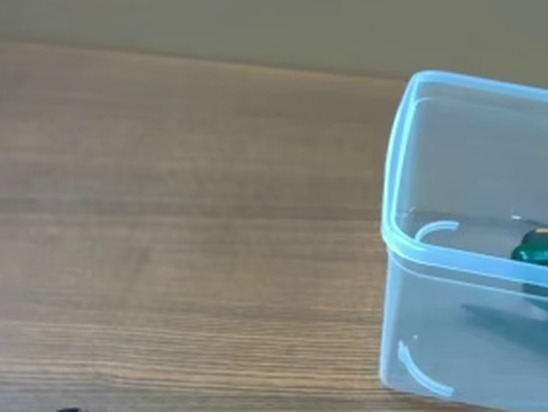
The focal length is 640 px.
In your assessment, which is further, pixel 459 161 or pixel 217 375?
pixel 459 161

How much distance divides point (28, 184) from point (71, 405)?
0.603ft

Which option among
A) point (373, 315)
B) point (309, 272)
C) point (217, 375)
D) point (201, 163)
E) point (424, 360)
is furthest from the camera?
point (201, 163)

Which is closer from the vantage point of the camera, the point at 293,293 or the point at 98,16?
the point at 293,293

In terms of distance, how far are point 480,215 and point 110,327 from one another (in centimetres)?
23.5

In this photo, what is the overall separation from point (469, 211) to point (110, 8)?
15.03 inches

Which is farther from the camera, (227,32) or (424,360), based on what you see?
(227,32)

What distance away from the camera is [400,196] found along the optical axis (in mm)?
281

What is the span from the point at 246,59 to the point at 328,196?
234mm

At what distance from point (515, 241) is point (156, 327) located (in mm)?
227

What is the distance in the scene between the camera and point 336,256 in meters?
0.382

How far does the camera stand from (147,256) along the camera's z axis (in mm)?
380

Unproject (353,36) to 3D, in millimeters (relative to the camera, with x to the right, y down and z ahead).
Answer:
(76, -159, 594)

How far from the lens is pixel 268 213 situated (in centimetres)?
41.7

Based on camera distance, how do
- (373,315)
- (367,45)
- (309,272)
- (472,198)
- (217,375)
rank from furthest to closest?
(367,45) > (472,198) > (309,272) > (373,315) > (217,375)

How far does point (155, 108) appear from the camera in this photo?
1.743 feet

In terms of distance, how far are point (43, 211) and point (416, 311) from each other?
0.823ft

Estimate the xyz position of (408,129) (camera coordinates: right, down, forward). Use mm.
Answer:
(66, -37, 306)

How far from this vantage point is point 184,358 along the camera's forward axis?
317mm

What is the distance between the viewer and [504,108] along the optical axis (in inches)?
14.26

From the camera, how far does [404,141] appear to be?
0.967 feet

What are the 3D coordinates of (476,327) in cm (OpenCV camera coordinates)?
(8.5, 5.1, 25.7)

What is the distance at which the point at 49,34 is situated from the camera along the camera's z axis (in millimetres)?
628
